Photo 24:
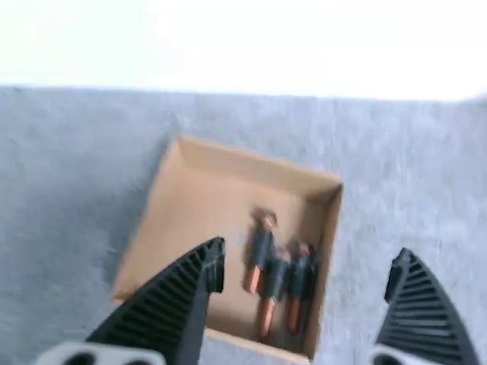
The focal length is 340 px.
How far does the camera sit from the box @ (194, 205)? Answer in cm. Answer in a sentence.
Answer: The box @ (194, 205) has a depth from the camera of 34 centimeters.
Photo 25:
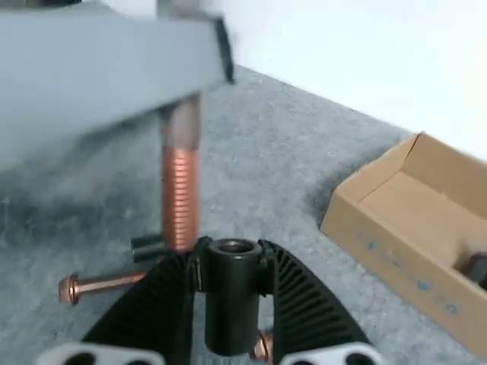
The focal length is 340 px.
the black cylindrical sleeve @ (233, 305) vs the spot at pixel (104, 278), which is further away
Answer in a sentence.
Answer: Of the black cylindrical sleeve @ (233, 305) and the spot at pixel (104, 278), the one farther from the camera is the spot at pixel (104, 278).
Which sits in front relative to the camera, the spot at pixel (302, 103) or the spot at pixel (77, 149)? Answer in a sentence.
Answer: Of the spot at pixel (302, 103) and the spot at pixel (77, 149), the one in front from the camera's view is the spot at pixel (77, 149).
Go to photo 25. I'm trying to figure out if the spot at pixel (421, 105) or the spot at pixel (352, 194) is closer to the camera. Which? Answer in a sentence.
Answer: Of the spot at pixel (421, 105) and the spot at pixel (352, 194), the one in front from the camera's view is the spot at pixel (352, 194).
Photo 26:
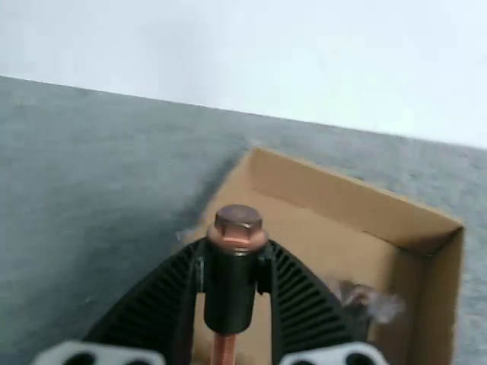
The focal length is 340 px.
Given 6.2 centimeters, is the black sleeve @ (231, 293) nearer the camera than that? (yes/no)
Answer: no
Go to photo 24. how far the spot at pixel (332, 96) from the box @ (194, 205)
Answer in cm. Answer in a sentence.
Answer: Going straight from the spot at pixel (332, 96) to the box @ (194, 205) covers 20 centimeters.
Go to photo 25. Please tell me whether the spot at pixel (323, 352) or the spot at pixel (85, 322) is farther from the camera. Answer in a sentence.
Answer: Of the spot at pixel (323, 352) and the spot at pixel (85, 322), the camera is farther from the spot at pixel (85, 322).
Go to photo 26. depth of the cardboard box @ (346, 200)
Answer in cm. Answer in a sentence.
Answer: Along the camera's viewing axis, the cardboard box @ (346, 200) is 26 centimeters out.
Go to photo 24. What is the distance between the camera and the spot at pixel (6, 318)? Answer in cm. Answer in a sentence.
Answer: The z-distance from the camera to the spot at pixel (6, 318) is 30 centimeters.
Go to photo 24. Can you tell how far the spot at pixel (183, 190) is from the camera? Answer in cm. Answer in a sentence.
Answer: The distance between the lens and the spot at pixel (183, 190) is 35 centimeters.
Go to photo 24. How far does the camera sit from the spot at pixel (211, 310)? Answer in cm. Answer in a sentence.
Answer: By my estimate, the spot at pixel (211, 310) is 30 centimeters from the camera.
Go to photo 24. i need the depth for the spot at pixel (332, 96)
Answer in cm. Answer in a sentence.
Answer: By my estimate, the spot at pixel (332, 96) is 40 centimeters from the camera.
